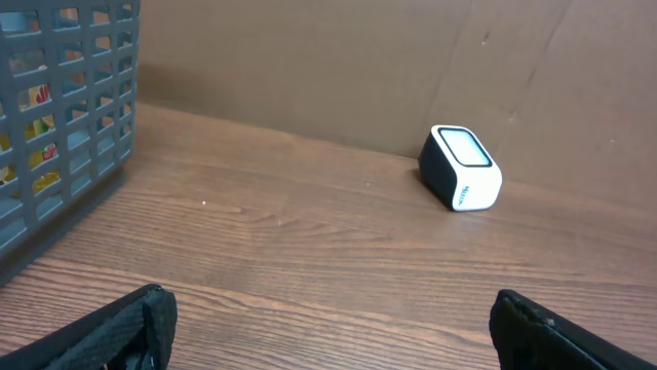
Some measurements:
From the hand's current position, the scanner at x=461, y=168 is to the right.
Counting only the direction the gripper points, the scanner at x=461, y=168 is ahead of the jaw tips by 36.8 centimetres.
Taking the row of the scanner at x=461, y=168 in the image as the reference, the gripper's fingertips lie below it.
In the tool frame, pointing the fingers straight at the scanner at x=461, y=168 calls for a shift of 18.8 centimetres to the right and 11.5 centimetres down.
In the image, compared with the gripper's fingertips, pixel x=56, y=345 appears lower.
